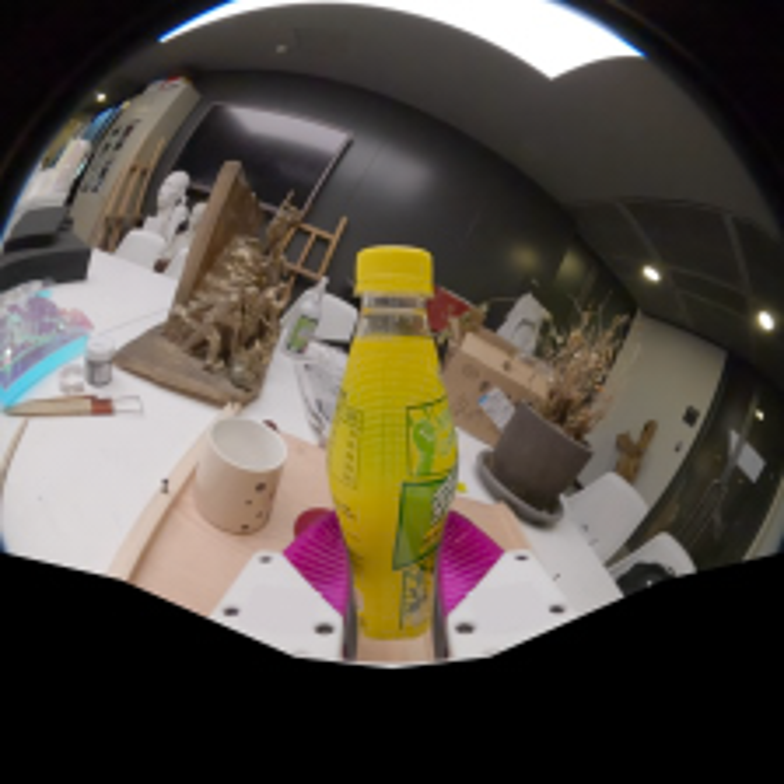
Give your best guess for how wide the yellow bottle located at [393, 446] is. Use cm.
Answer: 4.4 cm
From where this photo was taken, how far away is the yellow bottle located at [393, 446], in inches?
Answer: 3.9 in
